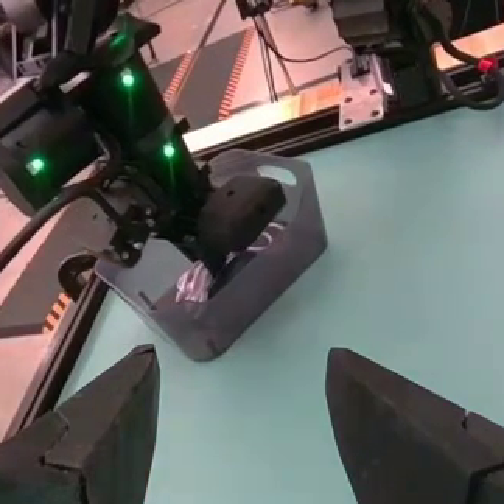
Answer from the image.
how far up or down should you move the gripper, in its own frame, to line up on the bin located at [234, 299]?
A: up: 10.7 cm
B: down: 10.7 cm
B
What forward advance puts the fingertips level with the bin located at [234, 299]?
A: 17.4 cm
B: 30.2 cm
B
